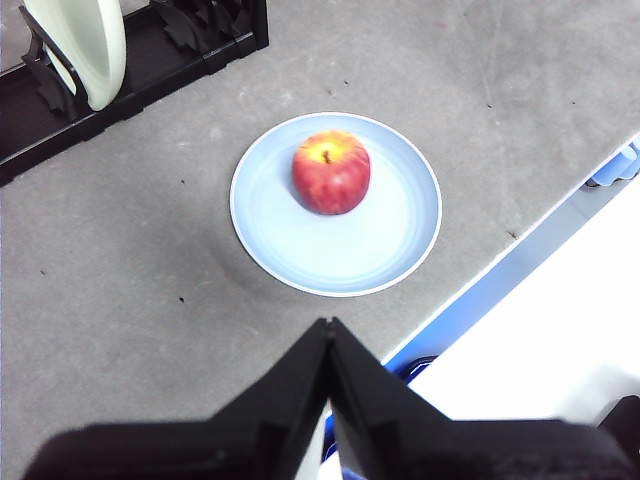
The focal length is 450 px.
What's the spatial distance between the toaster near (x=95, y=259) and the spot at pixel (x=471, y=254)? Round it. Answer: The camera can't see the toaster from here.
Point to a plate, then give the depth in inches. Answer: (x=389, y=235), 17in
Is there an apple in view? Answer: yes
Distance from camera: which is greater, the spot at pixel (x=193, y=60) or the spot at pixel (x=234, y=259)? Answer: the spot at pixel (x=193, y=60)
What distance separates the spot at pixel (x=176, y=377) from the camera? Round it. Answer: 15in
